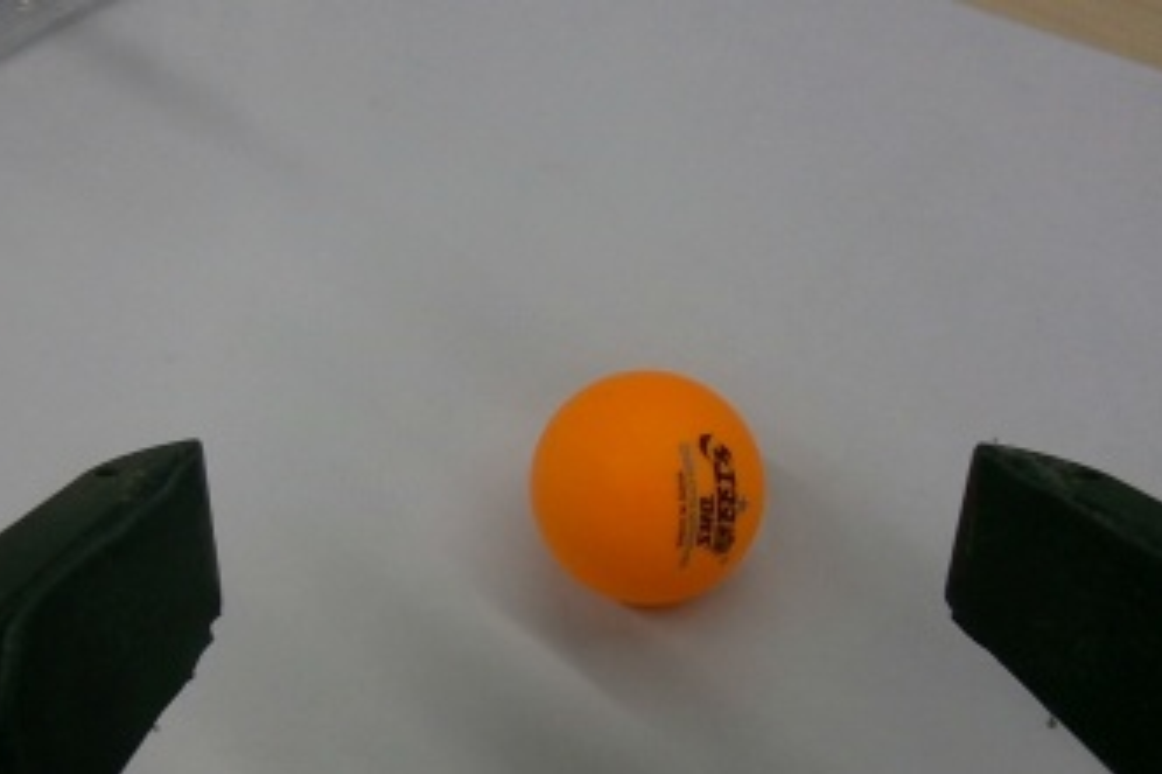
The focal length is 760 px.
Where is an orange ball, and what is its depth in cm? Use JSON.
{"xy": [645, 488], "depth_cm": 11.4}
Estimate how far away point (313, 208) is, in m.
0.195
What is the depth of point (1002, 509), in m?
0.081
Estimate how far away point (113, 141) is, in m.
0.210
